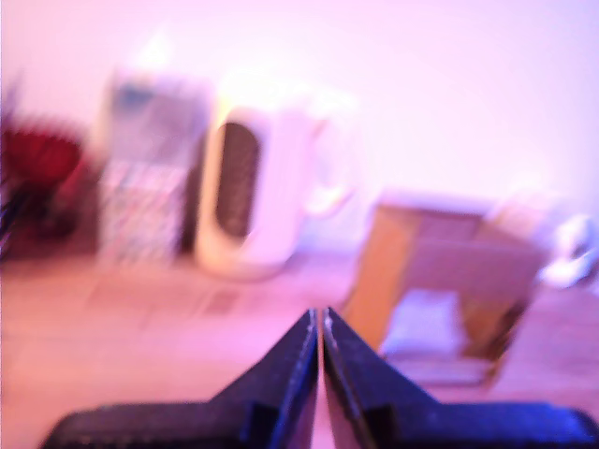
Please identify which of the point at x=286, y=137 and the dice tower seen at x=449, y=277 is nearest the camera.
The dice tower seen at x=449, y=277, by the look of it.
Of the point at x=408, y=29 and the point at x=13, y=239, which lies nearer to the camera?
The point at x=13, y=239, by the look of it.
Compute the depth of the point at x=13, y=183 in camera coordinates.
That's 0.550 m.
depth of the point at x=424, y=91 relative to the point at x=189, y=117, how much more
Looks like 0.146 m.
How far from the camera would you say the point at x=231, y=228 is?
Roughly 0.569 m.
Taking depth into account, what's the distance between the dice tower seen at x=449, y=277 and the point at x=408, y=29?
~0.433 m
